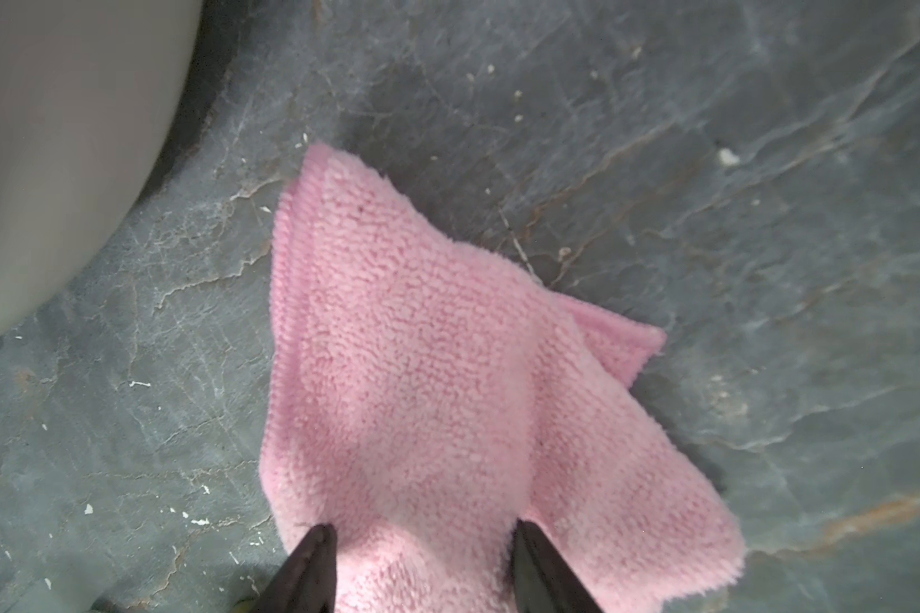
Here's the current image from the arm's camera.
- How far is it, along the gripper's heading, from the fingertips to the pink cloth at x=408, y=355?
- Approx. 2.4 centimeters.
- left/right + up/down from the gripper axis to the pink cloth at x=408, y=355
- 0.5 centimeters left, then 3.8 centimeters up.
